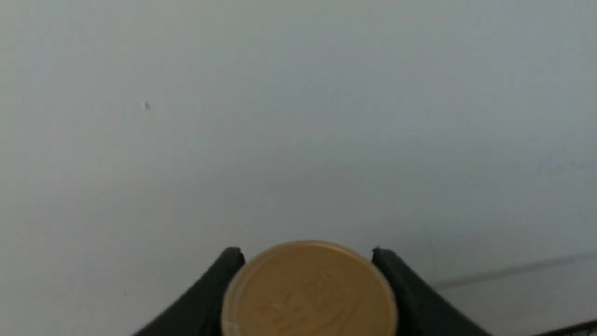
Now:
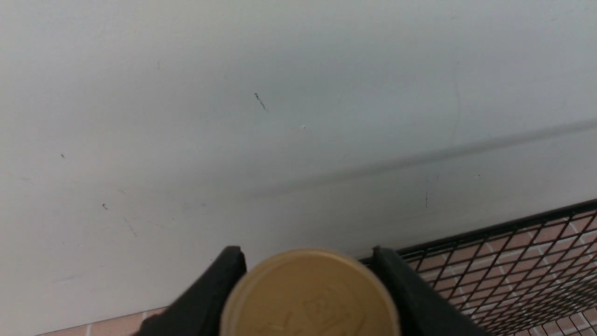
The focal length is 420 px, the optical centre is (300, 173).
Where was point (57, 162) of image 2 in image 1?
[123, 315]
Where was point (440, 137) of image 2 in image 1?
hidden
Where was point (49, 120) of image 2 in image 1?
[126, 286]
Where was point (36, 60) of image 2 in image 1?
[129, 249]
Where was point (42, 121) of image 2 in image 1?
[121, 286]
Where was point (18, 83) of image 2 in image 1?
[113, 263]
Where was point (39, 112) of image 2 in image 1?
[121, 280]
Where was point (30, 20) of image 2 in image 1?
[132, 227]
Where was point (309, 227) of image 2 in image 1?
out of view
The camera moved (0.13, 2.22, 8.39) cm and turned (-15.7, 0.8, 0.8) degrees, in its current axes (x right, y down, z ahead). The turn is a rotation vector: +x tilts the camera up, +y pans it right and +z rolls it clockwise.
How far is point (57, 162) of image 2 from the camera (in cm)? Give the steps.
In image 1: (123, 315)
Lens distortion: small
Corrected for the turn = (123, 315) rotated by (15.7, -0.8, -0.8) degrees = (127, 198)
Parallax in x = 127 - 57 = 70 px
Pixels from centre = 127 - 300 = -173 px
Depth = (focal length * move right - pixels from centre * move ahead) / parallax = (420 * 0.13 - (-173) * 8.39) / 70 = (54.6 - (-1451.47)) / 70 = 1506.07 / 70 = 21.5 cm
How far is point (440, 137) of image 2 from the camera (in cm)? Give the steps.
In image 1: hidden, so can't triangulate
Estimated depth ~ 28.7 cm
